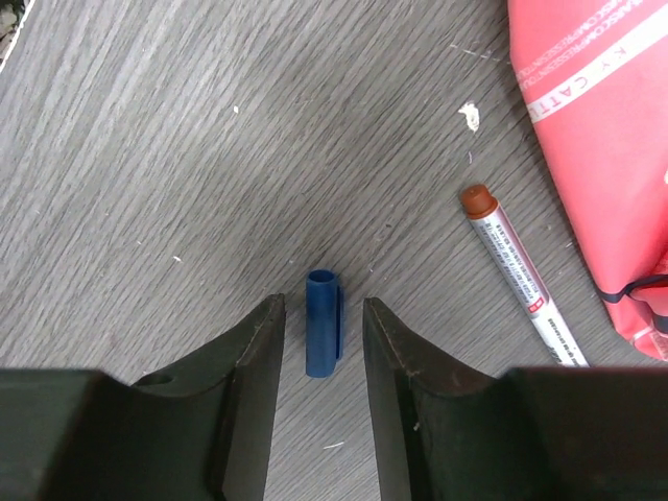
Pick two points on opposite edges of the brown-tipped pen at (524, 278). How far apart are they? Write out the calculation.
Real size ~ 1.1 cm
Opposite edges: (510, 287), (537, 271)
Apparent size = sqrt((537 - 510)**2 + (287 - 271)**2) = 31 px
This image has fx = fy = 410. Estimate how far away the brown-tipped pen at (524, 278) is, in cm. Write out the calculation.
Distance from the camera = focal length * real size / apparent size = 410 * 1.1 / 31 = 14.5 cm
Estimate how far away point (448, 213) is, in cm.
14.1
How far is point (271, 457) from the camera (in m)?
0.191
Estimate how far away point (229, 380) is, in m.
0.074
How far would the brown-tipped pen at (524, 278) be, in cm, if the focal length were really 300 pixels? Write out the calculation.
Distance from the camera = focal length * real size / apparent size = 300 * 1.1 / 31 = 10.6 cm
